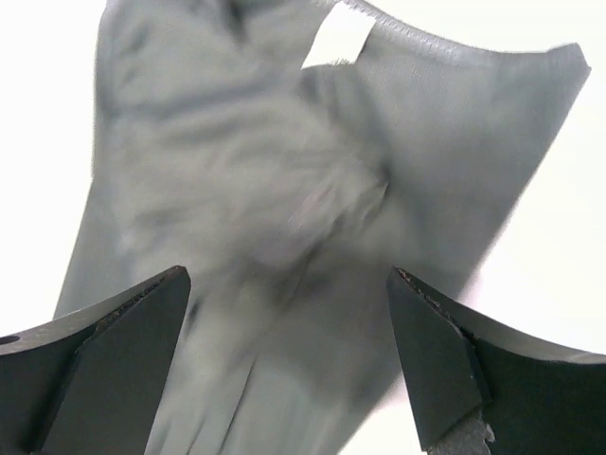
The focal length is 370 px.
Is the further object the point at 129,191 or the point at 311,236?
the point at 129,191

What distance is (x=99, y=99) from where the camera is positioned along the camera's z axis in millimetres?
227

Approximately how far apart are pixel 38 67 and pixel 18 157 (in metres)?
0.065

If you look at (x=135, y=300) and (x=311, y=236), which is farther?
(x=311, y=236)

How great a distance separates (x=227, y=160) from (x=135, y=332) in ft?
0.406

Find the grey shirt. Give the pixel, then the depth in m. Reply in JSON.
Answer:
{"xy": [303, 199], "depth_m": 0.195}

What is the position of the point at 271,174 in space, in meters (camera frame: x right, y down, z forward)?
(-0.017, -0.031, 0.199)

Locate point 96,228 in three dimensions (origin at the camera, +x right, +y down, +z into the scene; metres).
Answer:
(-0.140, -0.003, 0.248)

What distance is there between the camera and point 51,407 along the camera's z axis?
6.8 cm

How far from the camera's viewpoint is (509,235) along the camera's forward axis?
0.541ft

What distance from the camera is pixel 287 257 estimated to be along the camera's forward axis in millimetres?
204

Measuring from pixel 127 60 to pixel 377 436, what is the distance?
260 mm

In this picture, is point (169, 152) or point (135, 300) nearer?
point (135, 300)

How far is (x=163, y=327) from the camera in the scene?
12.2cm

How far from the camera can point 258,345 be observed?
0.727 feet

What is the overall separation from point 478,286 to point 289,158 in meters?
0.112

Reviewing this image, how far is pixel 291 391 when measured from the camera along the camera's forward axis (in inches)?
8.67

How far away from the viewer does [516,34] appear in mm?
150
